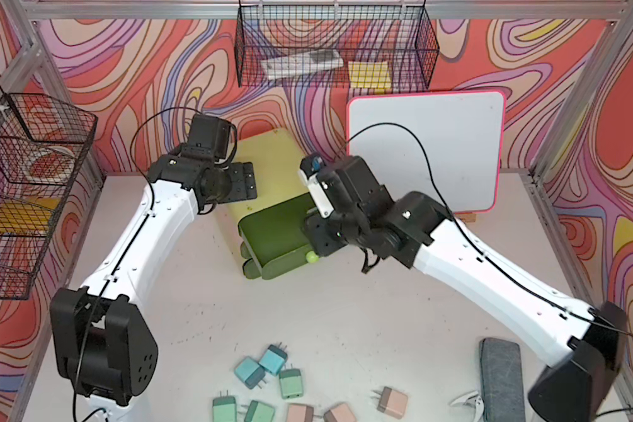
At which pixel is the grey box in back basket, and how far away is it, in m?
(305, 63), 0.908 m
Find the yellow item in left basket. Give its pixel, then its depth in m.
(28, 216), 0.729 m
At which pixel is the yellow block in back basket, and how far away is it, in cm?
(376, 78), 83.9 cm
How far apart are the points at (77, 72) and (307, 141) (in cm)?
55.5
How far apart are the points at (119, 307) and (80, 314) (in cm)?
7.6
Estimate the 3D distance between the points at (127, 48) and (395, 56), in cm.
58.5
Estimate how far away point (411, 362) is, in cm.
90.6
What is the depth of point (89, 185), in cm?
123.7
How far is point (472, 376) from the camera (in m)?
0.885
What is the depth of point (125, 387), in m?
0.499
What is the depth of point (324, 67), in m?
0.918
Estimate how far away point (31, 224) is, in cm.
74.4
